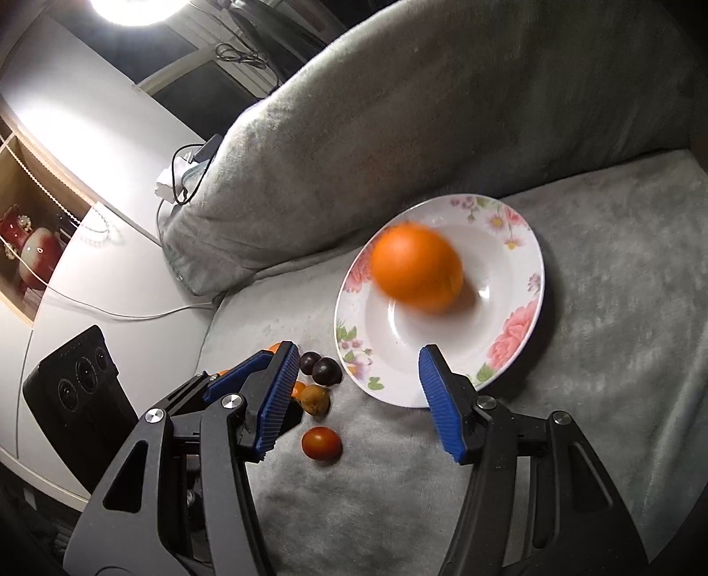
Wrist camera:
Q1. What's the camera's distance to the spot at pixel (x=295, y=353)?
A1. About 113 millimetres

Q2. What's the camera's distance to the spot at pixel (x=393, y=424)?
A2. About 185 millimetres

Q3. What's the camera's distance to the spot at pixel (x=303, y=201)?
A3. About 272 millimetres

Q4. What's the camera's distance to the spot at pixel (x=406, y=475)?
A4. About 153 millimetres

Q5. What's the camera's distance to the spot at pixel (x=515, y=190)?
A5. About 213 millimetres

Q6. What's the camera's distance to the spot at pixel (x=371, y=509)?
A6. About 148 millimetres

